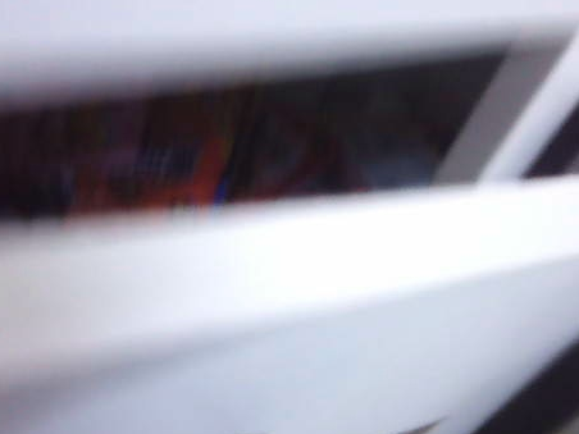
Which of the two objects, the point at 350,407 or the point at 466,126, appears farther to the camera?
the point at 466,126

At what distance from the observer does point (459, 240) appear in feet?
0.292

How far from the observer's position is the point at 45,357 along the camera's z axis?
0.062m

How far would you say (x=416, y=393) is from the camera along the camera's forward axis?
125 mm

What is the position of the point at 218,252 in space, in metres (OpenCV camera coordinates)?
(-0.009, 0.004, 0.072)

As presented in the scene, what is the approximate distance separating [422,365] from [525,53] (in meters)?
0.118

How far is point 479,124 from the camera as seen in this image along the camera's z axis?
204 mm

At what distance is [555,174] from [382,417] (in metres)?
0.139

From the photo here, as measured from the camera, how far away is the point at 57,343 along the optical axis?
62mm

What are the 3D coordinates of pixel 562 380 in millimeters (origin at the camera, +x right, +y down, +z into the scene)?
(73, 44, 153)

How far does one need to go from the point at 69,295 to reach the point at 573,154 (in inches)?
7.93

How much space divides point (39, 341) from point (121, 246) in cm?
1.3

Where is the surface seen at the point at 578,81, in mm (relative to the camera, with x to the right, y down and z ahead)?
(98, -46, 197)

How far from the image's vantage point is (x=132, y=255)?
0.068 m

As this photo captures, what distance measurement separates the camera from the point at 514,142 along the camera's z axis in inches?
7.98

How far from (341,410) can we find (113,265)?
0.063 meters

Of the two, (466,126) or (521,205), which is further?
(466,126)

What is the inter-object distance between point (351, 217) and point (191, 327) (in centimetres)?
2.8

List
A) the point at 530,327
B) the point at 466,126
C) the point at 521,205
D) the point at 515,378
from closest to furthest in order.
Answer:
the point at 521,205 → the point at 530,327 → the point at 515,378 → the point at 466,126

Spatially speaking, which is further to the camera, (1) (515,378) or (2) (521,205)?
(1) (515,378)

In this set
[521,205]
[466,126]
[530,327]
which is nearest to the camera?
[521,205]

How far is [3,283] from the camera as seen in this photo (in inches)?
2.41

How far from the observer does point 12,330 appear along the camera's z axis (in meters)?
0.061
